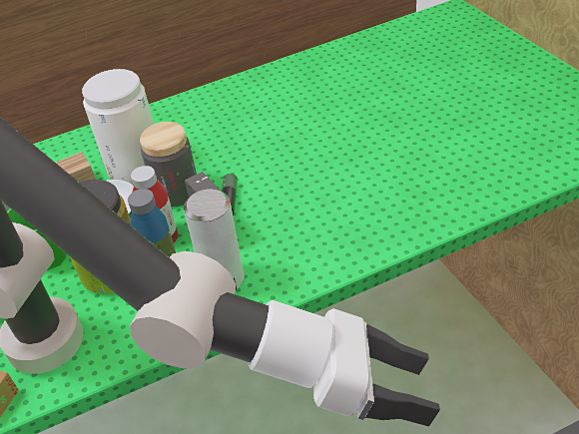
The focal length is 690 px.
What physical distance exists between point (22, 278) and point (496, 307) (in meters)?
1.214

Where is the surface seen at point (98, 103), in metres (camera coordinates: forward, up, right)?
(0.912, 0.153, -0.256)

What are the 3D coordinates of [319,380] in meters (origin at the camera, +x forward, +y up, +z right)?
(0.602, -0.143, 0.026)

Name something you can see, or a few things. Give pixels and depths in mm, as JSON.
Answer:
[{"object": "jar", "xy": [118, 120], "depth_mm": 927}, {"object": "can", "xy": [215, 230], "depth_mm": 765}]

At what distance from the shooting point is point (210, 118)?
112.0cm

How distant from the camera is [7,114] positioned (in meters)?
1.232

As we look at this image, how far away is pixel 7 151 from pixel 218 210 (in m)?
0.262

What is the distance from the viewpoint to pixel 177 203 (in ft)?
3.143

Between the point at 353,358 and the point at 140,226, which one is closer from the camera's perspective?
the point at 353,358

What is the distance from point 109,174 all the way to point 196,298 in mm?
490

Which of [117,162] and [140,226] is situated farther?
[117,162]

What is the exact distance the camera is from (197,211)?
0.760 meters

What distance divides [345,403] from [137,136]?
52.8 centimetres

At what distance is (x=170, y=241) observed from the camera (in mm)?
827

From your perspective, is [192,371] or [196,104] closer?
[196,104]

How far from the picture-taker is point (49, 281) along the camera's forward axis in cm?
88.4

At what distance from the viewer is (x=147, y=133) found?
921 mm

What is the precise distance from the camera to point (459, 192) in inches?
37.19
